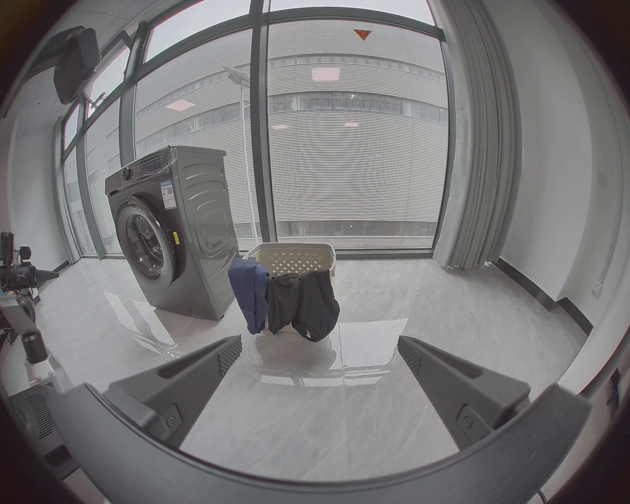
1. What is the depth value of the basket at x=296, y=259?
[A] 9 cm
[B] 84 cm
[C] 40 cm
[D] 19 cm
B
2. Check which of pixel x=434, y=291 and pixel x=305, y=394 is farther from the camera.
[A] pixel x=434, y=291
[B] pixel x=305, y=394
A
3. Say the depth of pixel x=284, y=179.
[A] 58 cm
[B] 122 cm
B
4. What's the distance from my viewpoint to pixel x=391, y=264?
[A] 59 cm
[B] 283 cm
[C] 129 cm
C
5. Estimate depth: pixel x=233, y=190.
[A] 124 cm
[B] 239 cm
A
